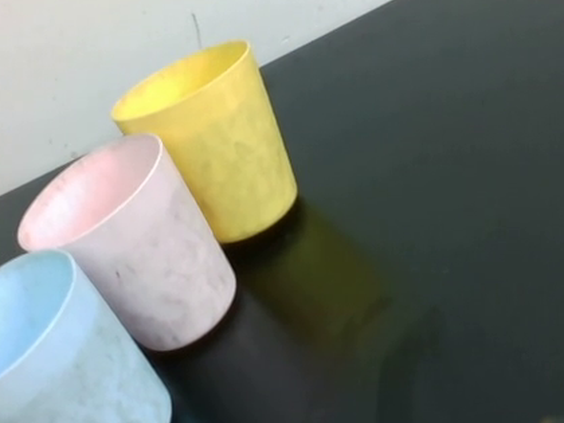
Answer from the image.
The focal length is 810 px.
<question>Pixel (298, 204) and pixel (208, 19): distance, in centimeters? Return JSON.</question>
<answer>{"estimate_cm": 20.4}</answer>
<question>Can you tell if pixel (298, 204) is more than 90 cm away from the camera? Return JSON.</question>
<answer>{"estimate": false}</answer>
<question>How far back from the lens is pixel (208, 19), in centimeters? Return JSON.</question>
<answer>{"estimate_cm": 55.1}</answer>
